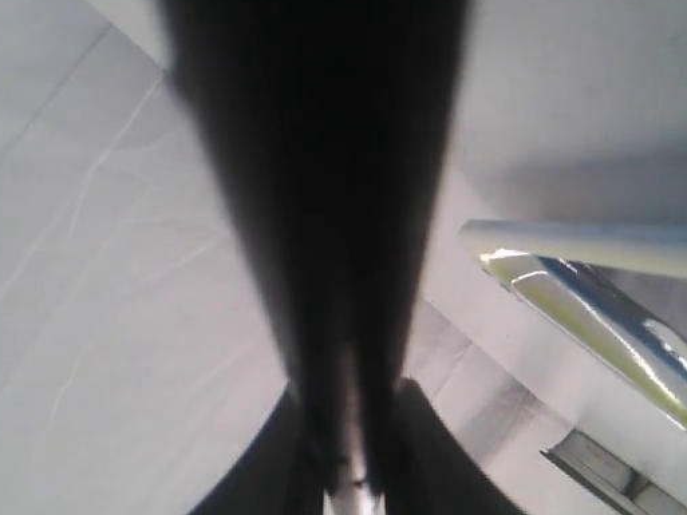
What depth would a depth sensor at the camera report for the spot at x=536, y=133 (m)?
0.112 m
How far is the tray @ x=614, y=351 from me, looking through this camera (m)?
0.185 m
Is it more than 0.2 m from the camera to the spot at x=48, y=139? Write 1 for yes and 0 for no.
1
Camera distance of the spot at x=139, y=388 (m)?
0.600 m
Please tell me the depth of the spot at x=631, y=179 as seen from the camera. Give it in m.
0.103 m
